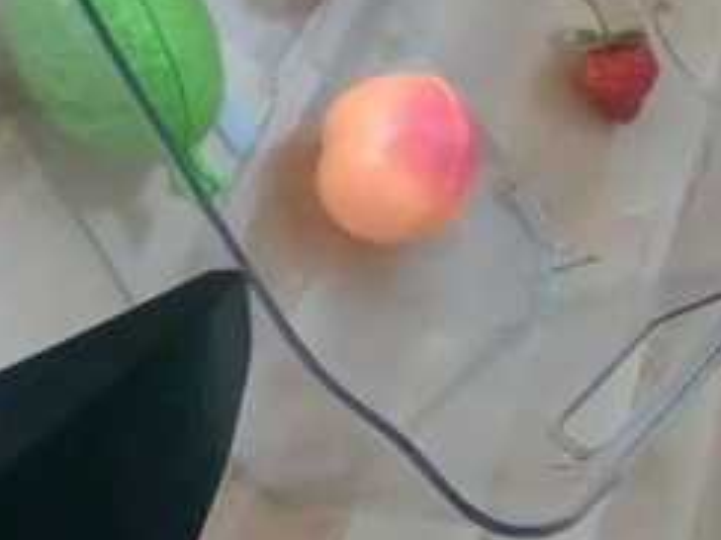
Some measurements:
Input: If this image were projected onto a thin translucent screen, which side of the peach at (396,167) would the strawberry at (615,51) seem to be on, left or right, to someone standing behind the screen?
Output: left
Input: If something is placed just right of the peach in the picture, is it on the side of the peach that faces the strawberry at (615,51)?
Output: yes
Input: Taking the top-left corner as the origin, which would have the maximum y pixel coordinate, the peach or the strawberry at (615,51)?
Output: the peach
